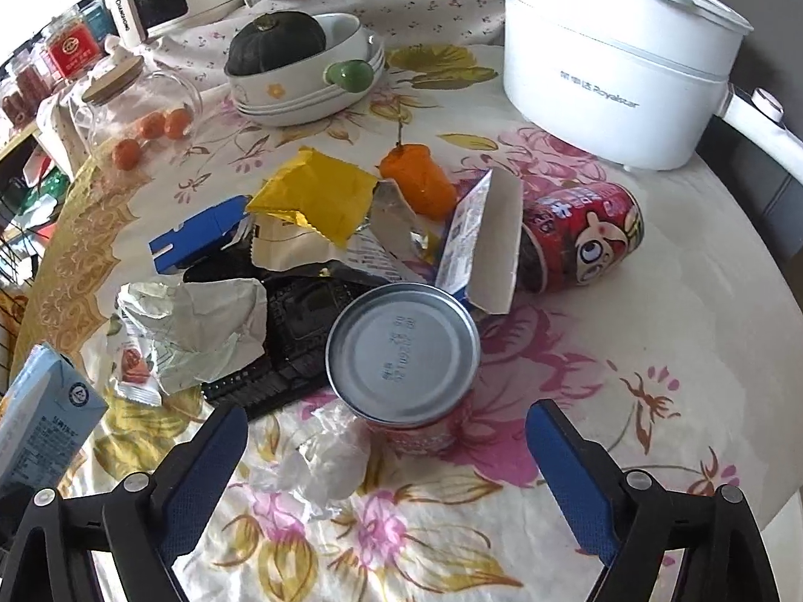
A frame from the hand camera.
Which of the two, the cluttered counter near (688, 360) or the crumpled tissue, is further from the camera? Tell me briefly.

Probably the cluttered counter.

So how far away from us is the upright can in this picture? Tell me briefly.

Approximately 12.1 centimetres.

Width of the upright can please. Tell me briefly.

I'd say 5.1 centimetres.

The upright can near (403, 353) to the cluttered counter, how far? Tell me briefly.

That's roughly 20.0 centimetres.

